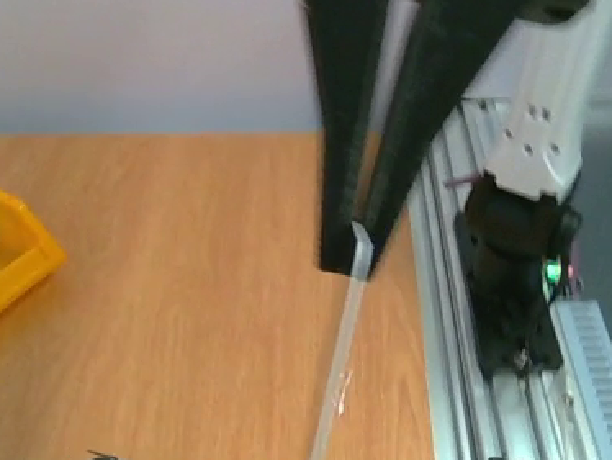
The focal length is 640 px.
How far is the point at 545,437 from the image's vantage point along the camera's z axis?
0.50 metres

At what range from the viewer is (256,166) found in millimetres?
759

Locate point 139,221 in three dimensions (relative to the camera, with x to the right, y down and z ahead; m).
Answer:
(-0.180, -0.008, 0.697)

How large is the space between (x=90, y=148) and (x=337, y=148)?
0.73 m

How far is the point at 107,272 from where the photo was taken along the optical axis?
644 millimetres

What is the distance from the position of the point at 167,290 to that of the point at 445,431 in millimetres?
293

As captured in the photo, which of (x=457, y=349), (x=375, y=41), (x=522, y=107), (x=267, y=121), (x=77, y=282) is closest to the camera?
(x=375, y=41)

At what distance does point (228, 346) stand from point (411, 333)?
167 millimetres

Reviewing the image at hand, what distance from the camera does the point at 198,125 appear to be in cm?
85.7

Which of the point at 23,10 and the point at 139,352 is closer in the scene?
the point at 139,352

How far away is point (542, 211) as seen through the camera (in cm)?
49.3

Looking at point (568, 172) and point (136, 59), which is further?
point (136, 59)

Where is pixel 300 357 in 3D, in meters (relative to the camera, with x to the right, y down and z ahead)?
(-0.005, 0.114, 0.565)

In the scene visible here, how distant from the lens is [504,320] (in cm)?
57.2

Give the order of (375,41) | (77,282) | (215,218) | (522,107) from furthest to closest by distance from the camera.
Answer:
(215,218) > (77,282) > (522,107) > (375,41)

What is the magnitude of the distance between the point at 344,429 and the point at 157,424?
0.506 ft

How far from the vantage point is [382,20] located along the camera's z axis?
11.9 centimetres

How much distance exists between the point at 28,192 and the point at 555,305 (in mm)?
583

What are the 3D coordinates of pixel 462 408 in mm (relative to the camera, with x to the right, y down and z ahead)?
(130, 149, 525)

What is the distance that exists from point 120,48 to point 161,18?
0.221ft

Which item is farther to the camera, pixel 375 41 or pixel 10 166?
pixel 10 166

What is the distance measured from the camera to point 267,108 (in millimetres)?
840

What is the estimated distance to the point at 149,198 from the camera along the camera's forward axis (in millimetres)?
723
